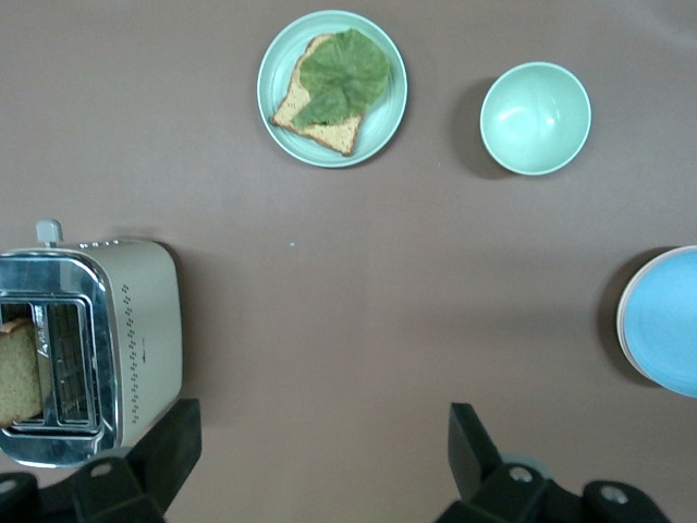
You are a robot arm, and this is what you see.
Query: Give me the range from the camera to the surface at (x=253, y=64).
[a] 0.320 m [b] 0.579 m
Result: b
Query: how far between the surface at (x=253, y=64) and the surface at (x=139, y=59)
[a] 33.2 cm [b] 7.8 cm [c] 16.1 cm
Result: c
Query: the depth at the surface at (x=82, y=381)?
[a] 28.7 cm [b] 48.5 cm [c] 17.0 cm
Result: b
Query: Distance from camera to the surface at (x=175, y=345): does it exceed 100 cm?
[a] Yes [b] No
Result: b
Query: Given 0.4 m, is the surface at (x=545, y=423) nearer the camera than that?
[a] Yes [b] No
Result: b
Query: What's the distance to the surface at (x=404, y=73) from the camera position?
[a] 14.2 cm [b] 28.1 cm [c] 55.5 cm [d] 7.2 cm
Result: c
